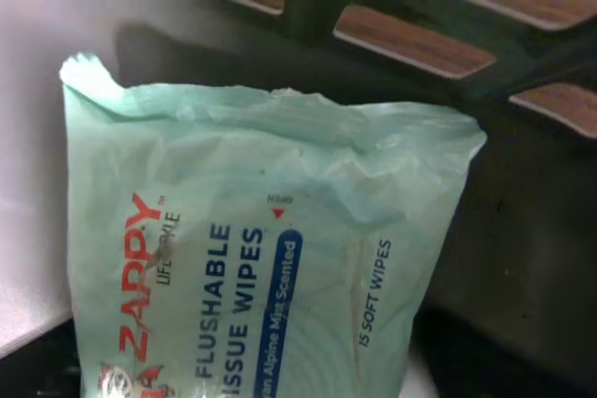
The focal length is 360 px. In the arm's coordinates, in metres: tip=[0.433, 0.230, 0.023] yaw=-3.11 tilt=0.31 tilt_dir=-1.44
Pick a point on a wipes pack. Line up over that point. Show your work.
Wipes pack: at (262, 200)
Where the gripper would land: (255, 326)
Gap right in the image ≈ 0.002 m
Gap up in the image ≈ 0.037 m
Image right, in the arm's axes = (cos(yaw), sin(yaw)) = (cos(-3.11), sin(-3.11)) = (-1.000, -0.032)
Image up, in the arm's axes = (-sin(yaw), cos(yaw)) = (0.032, -1.000)
Move = gap right × image right + gap up × image up = 0.002 × (-1.000, -0.032) + 0.037 × (0.032, -1.000) = (-0.001, -0.037) m
Target = tip + move = (0.433, 0.230) + (-0.001, -0.037) = (0.432, 0.193) m
Length of the move = √((-0.001)² + (-0.037)²) = 0.037 m
Lined up to begin with (within 0.02 m)? 0.037 ≥ 0.02, so no
